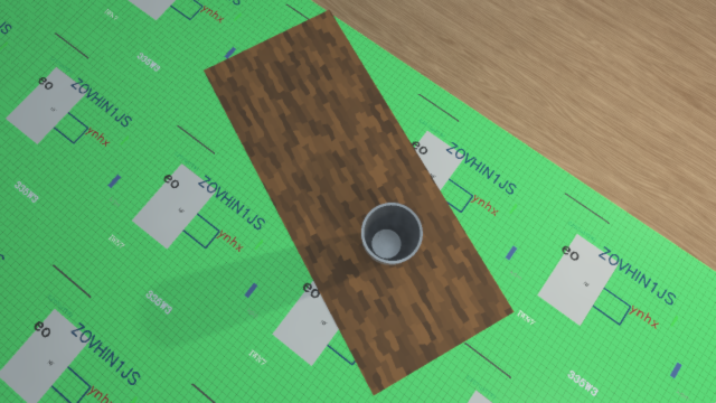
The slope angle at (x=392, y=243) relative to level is 0°.
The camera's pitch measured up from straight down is 13°.
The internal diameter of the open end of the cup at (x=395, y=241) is 0.082 m.
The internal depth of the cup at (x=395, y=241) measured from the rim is 0.128 m.
